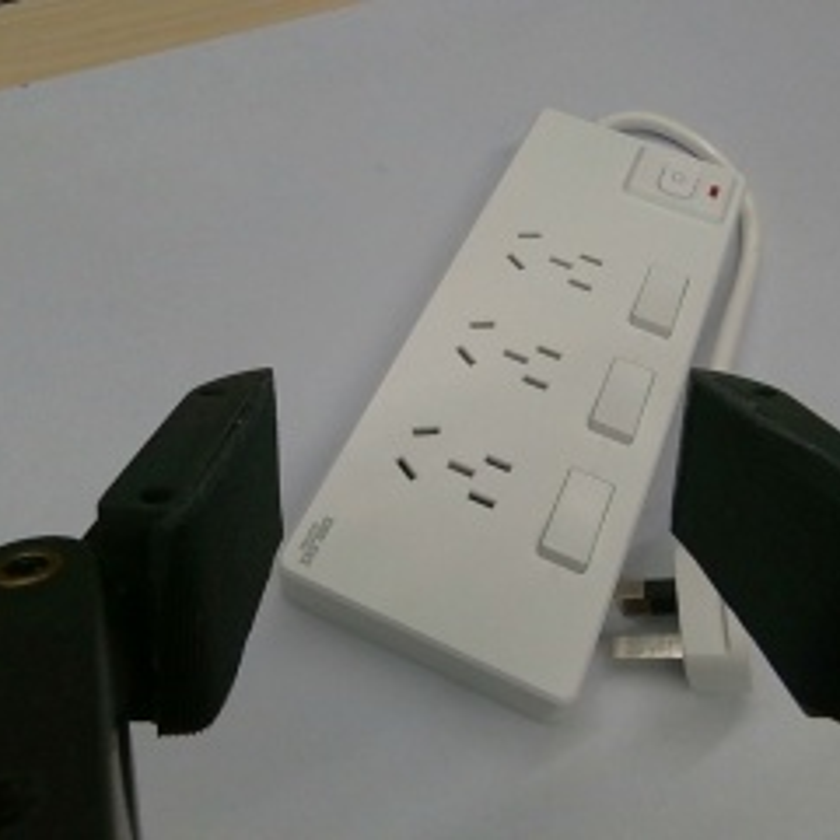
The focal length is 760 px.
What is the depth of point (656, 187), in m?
0.278
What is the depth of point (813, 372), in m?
0.272
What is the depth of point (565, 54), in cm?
35.7
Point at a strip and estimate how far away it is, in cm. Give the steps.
Location: (512, 404)
Opposite edges: (409, 334), (659, 453)
Size in the image = √((659 - 409)² + (453 - 334)²) = 277 px
Physical size ≈ 8.5 cm
Distance from the camera = focal length × physical size / size in the image = 760 × 8.5 / 277 = 23.3 cm
